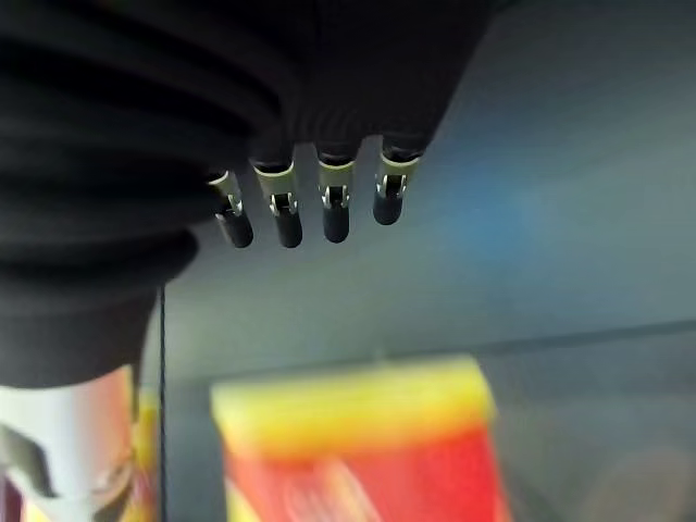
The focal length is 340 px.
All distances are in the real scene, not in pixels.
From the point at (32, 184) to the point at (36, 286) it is 2.6 centimeters.
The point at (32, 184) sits 6.2 centimeters from the camera.
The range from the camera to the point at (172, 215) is 7.3 centimeters.
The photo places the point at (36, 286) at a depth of 7.6 centimeters.
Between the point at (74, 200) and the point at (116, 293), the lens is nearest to the point at (74, 200).
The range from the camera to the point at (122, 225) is 7.3 centimeters.
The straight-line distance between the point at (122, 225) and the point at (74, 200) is 0.9 centimeters.
